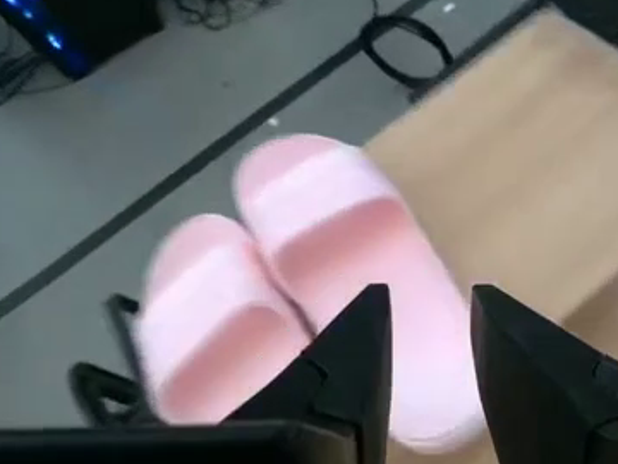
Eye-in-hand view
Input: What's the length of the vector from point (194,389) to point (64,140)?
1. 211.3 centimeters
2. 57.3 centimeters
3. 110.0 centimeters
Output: 1.
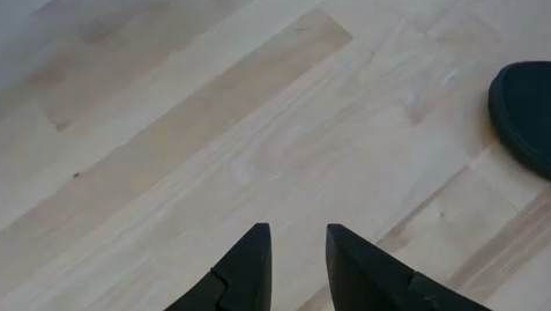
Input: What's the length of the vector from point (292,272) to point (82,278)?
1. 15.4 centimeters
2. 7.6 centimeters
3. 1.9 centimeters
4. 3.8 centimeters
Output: 1.
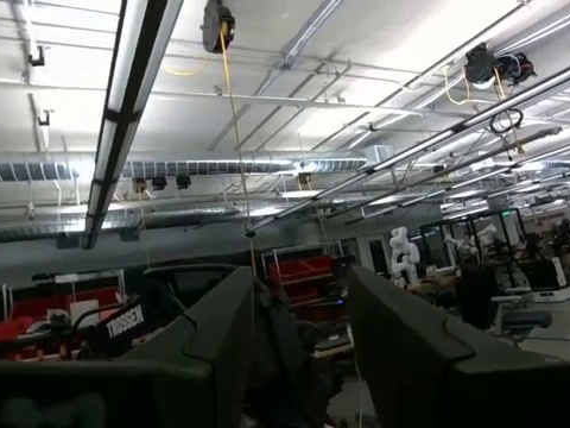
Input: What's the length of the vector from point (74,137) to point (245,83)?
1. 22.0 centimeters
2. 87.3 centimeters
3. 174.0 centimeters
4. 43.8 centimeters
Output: 3.
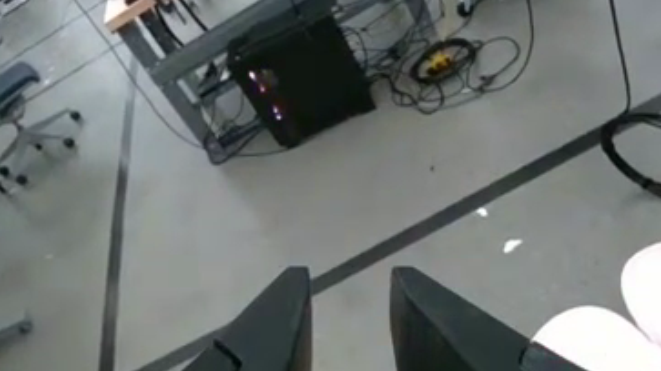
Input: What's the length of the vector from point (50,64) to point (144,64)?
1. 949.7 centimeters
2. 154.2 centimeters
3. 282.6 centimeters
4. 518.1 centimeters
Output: 3.
